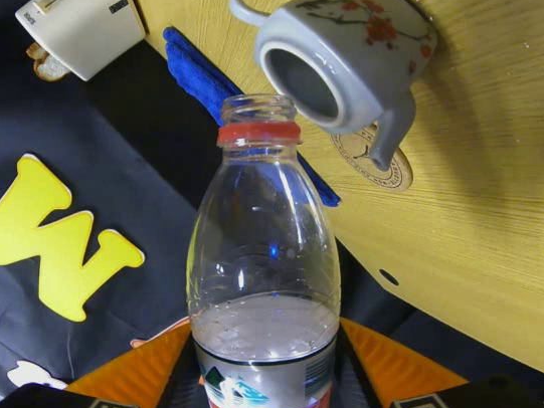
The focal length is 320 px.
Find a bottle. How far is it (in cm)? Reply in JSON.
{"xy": [264, 254], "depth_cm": 9.2}
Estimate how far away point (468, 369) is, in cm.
58.1
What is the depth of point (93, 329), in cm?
63.0
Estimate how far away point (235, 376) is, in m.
0.087
